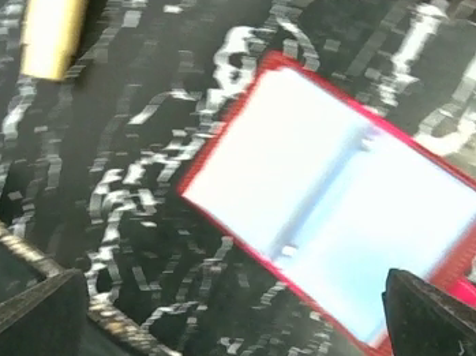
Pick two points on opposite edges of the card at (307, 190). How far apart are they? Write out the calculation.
Actual size ≈ 16.5 cm
Edge pixels: (219, 130), (462, 296)
Size in pixels = √((462 − 219)² + (296 − 130)²) = 294 px
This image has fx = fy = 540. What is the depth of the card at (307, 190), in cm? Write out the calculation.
Distance from the camera = focal length × actual size / size in pixels = 540 × 16.5 / 294 = 30.3 cm
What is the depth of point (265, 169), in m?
0.310
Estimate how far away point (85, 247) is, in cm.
37.2
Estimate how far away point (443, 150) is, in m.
0.274
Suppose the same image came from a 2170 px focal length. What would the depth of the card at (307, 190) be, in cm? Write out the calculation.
Distance from the camera = focal length × actual size / size in pixels = 2170 × 16.5 / 294 = 121.8 cm
